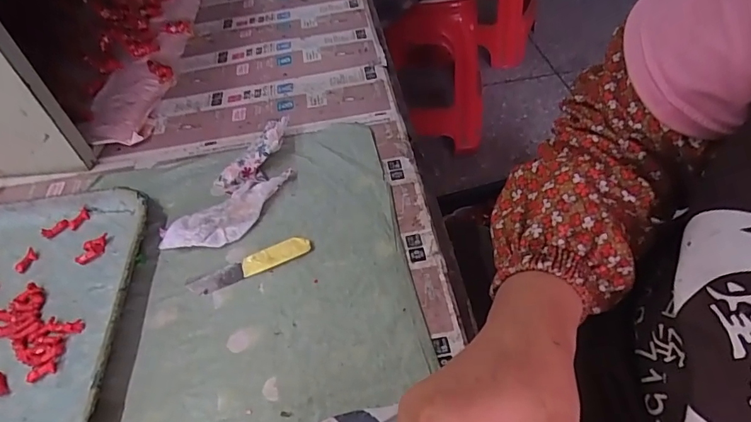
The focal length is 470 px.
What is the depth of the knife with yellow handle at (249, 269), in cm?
39.4
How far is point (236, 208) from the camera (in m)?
0.422
